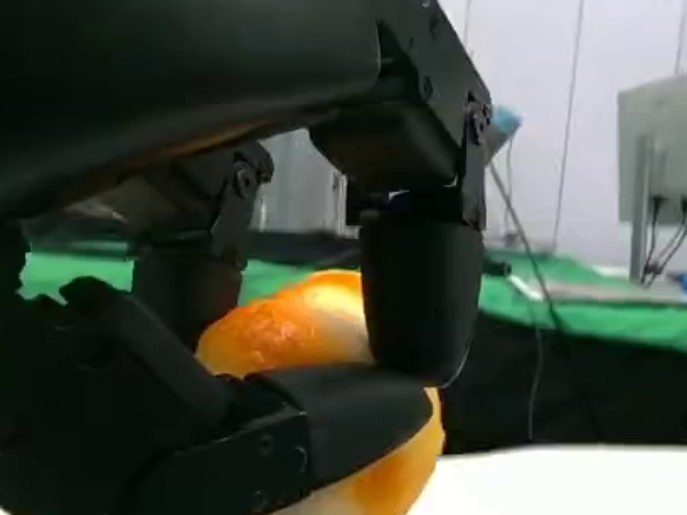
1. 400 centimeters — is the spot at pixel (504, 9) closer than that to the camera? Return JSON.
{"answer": true}
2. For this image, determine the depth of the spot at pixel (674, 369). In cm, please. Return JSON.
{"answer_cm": 93}
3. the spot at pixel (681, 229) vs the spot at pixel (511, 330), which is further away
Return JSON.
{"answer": "spot at pixel (681, 229)"}
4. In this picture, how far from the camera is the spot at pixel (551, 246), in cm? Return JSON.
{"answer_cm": 227}
